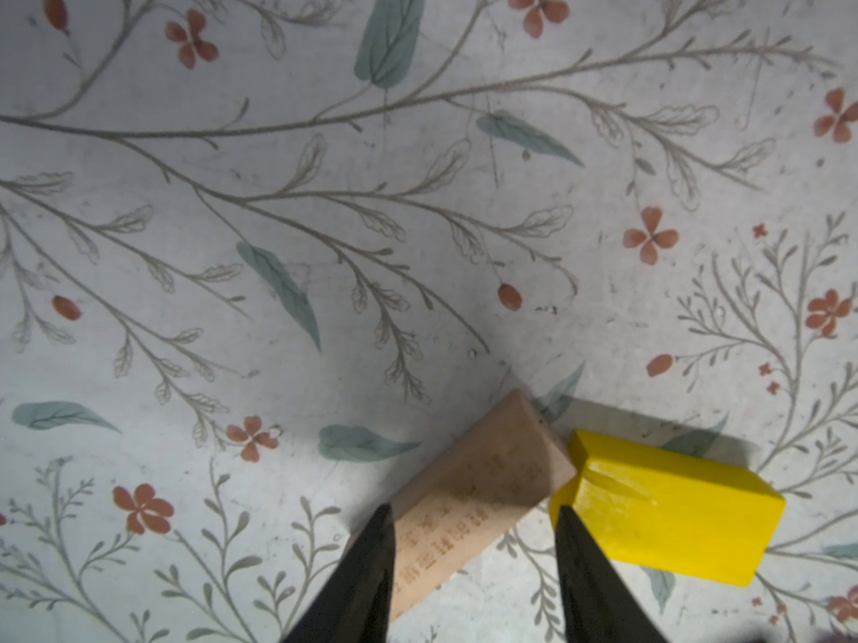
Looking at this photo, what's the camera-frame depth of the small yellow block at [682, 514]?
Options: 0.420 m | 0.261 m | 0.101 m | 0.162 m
0.101 m
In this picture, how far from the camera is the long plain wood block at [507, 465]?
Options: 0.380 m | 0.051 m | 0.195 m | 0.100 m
0.100 m
